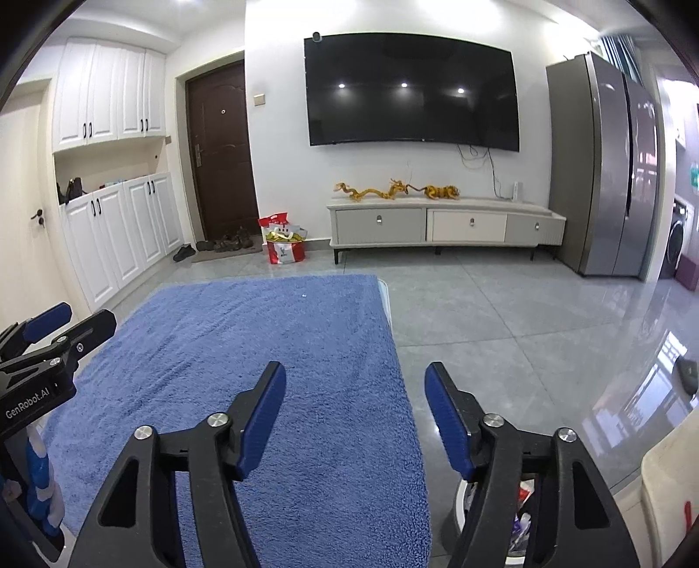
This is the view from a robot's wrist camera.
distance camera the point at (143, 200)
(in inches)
70.1
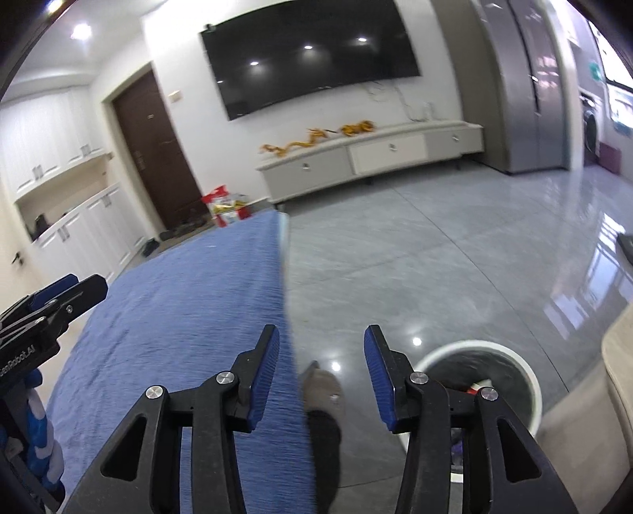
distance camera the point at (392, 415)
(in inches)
2.6
